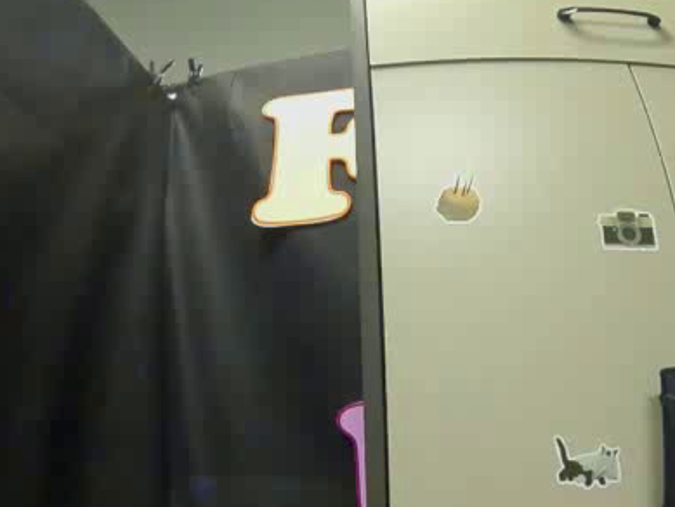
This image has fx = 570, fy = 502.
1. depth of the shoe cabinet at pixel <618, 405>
36.5cm
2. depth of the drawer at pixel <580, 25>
50.8cm
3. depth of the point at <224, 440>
85.7cm
